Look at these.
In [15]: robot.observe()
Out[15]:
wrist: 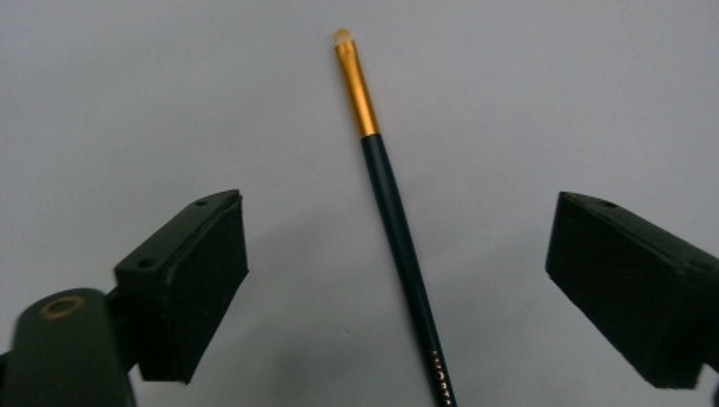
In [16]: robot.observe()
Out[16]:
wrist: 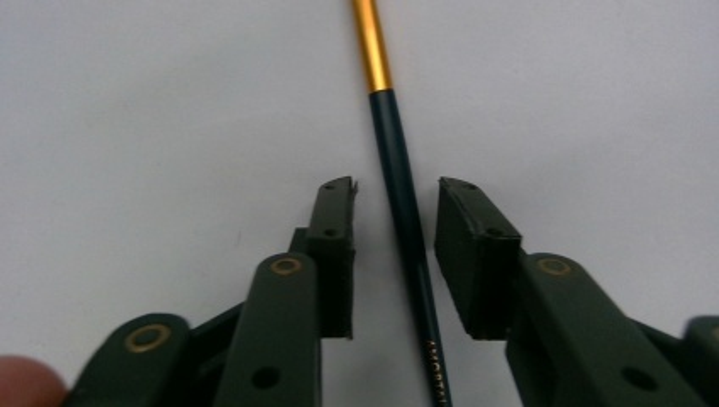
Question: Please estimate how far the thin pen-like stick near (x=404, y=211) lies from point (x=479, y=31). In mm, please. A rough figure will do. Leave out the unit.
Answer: 57

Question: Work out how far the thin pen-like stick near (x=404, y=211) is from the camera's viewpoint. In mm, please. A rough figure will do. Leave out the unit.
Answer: 106

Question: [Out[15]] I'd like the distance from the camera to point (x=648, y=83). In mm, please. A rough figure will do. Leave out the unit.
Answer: 140

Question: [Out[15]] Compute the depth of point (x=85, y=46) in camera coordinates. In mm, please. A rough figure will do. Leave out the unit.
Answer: 134

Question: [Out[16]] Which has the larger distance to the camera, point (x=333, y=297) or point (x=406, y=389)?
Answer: point (x=406, y=389)

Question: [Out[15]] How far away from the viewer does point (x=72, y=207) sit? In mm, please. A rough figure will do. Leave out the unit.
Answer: 126

